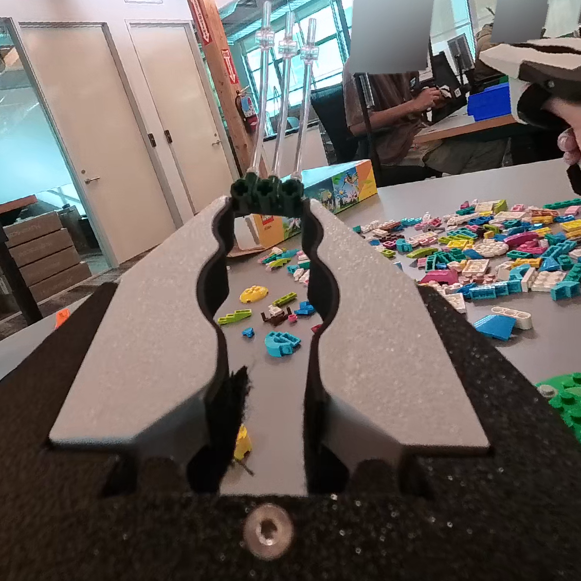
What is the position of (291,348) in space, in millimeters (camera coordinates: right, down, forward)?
(0, 40, 311)

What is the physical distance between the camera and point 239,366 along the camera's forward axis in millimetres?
317

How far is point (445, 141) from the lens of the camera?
1942 mm

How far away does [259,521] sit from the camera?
5.5 cm

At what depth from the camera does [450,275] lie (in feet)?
1.114

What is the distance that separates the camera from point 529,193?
0.493m

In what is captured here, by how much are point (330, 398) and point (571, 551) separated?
1.37 inches

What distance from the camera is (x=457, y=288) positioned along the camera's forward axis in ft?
1.066

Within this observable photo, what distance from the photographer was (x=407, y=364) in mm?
79

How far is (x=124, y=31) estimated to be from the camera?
4093 millimetres

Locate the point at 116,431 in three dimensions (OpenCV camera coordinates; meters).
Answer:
(-0.027, 0.021, 0.066)

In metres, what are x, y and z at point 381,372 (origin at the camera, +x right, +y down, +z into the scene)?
(0.016, 0.014, 0.077)

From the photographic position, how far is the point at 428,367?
7.9 cm
